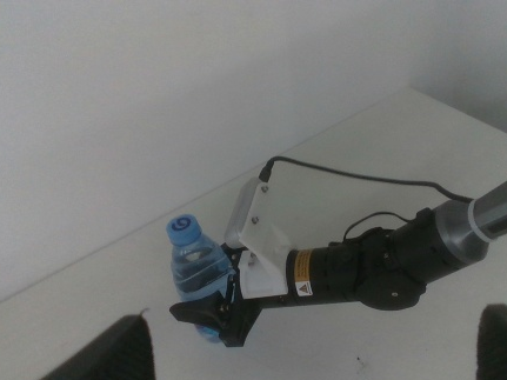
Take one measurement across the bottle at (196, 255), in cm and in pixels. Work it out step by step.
Physical size ≈ 5.1 cm
Edges: (172, 259), (224, 252)
Apparent size = √((224 − 172)² + (259 − 252)²) = 52 px
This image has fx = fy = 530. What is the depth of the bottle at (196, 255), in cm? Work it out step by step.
Depth = focal length × physical size / apparent size = 530 × 5.1 / 52 = 52.0 cm
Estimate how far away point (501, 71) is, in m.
1.00
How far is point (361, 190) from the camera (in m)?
0.77
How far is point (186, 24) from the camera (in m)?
0.63
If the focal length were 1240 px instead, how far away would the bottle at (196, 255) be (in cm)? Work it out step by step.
Depth = focal length × physical size / apparent size = 1240 × 5.1 / 52 = 121.6 cm
